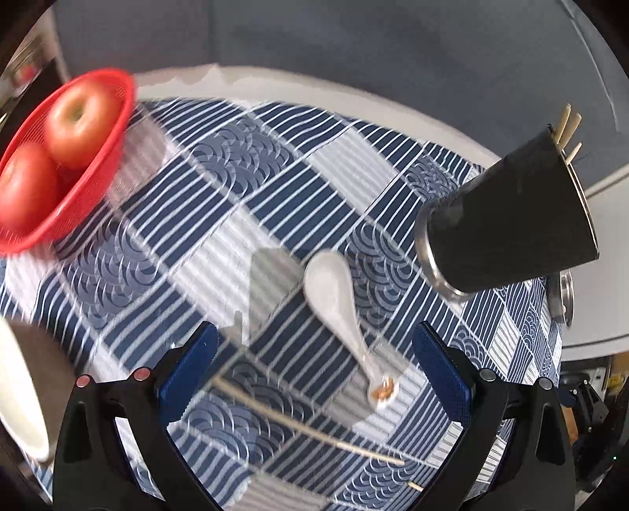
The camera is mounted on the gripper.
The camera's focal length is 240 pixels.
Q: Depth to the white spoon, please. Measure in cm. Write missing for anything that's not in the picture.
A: 17.2
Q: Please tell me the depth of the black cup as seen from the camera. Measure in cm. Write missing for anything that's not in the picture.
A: 12.6
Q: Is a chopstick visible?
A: yes
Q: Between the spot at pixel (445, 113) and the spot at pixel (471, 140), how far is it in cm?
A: 8.2
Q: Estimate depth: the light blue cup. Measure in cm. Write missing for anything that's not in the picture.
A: missing
